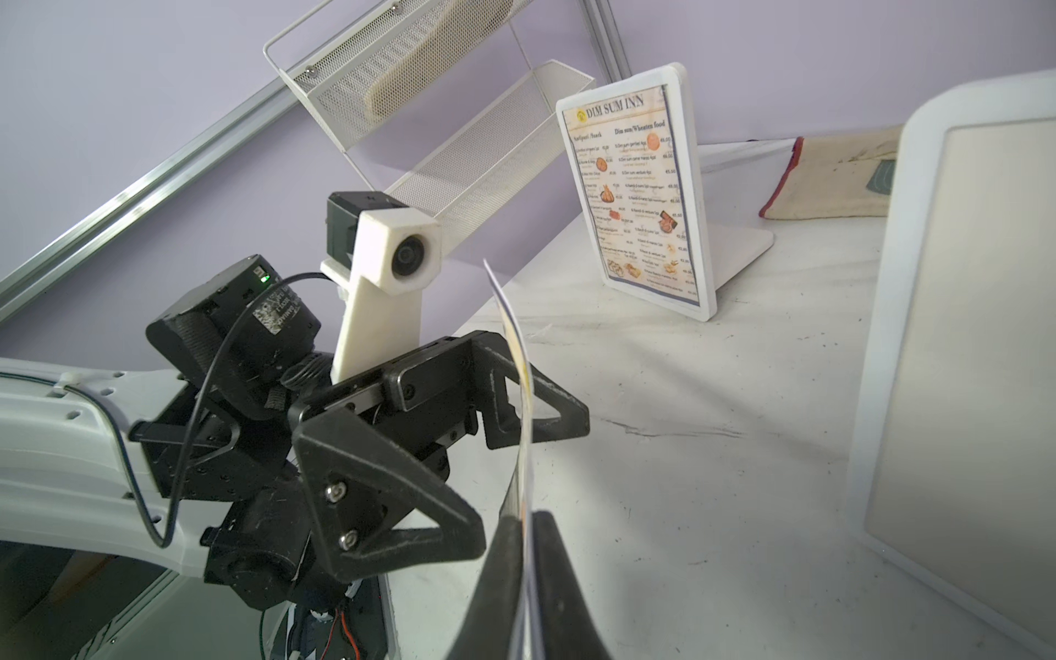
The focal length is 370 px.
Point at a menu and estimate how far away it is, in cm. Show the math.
Location: (617, 129)
Edge pixels: (613, 97), (646, 288)
Span in pixels = √((646 - 613)² + (288 - 97)²) = 194 px
Actual span ≈ 19.0 cm
Distance from the camera = focal length × actual span / span in pixels = 370 × 19.0 / 194 = 36.2 cm
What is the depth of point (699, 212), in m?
0.32
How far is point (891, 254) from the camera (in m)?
0.14
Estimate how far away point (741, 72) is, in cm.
53.2
